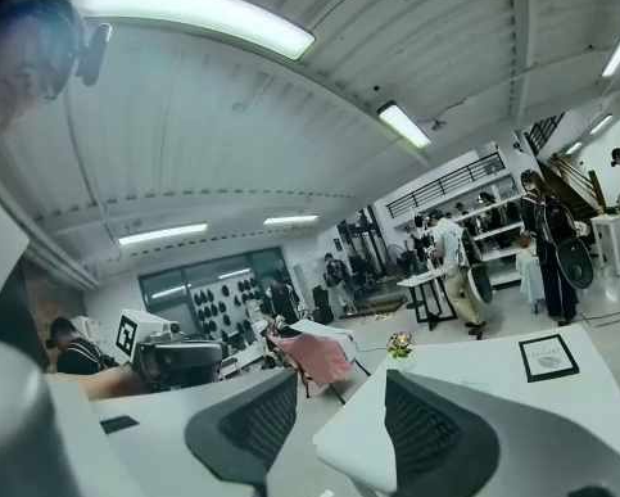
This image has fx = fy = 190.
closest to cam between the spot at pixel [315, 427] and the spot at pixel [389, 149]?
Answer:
the spot at pixel [315, 427]
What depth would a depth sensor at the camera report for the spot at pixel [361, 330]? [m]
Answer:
3.51m
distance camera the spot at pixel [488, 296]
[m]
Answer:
1.53m
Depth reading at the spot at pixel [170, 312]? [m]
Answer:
3.62m
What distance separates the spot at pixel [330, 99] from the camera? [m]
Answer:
1.55m
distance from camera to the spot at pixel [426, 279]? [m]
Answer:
2.36m
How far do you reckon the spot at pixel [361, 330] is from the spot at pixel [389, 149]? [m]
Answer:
3.43m
